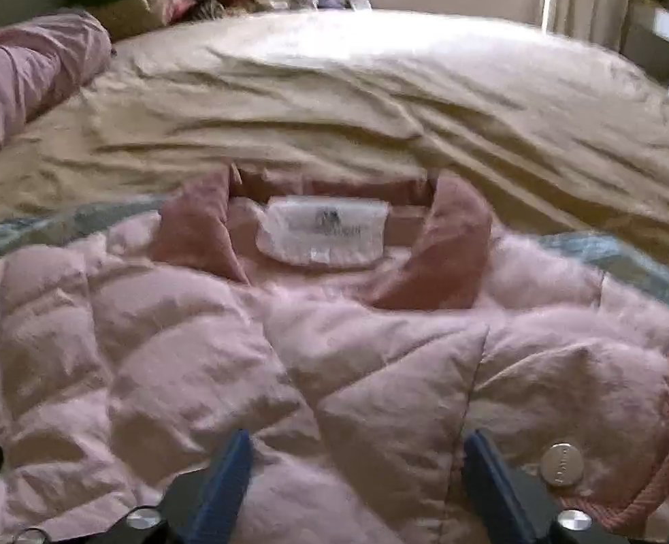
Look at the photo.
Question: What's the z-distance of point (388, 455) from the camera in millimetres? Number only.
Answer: 124

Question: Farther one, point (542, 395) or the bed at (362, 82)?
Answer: bed at (362, 82)

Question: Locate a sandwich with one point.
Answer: not in frame

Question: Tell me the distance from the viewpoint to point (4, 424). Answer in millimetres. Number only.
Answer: 145

